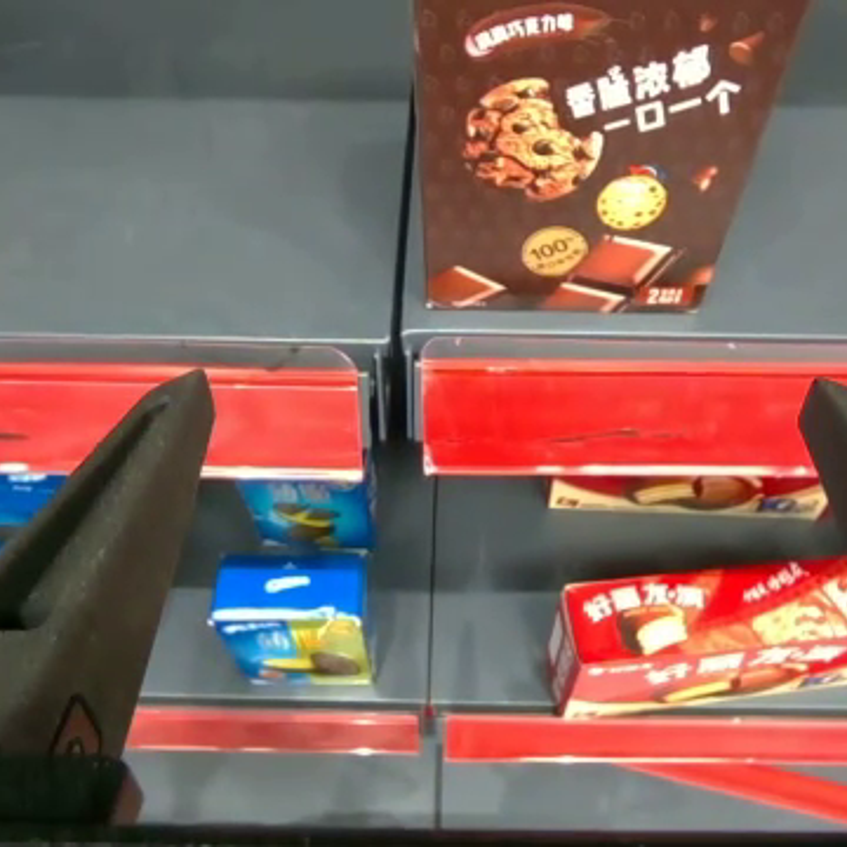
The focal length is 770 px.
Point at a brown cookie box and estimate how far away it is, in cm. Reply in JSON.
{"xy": [610, 154], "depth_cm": 20.7}
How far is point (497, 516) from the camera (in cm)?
65.4
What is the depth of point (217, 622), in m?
0.487
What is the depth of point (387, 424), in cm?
27.3
